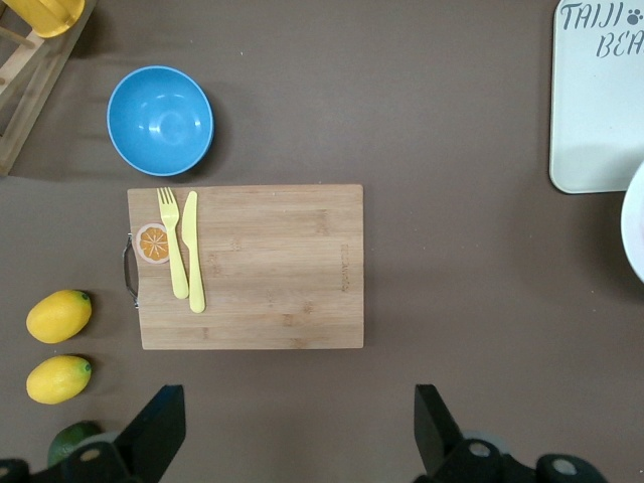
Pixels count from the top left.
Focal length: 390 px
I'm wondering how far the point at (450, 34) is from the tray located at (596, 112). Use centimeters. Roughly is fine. Around 23 centimeters.
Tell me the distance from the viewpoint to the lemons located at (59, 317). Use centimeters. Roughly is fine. I'd estimate 54 centimeters.
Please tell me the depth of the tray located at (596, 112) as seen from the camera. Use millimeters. Close to 531 millimeters.
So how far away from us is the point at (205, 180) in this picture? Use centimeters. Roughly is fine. I'd estimate 55 centimeters.
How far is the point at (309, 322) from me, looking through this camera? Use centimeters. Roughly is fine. I'd estimate 57 centimeters.
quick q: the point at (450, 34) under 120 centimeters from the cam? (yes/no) yes
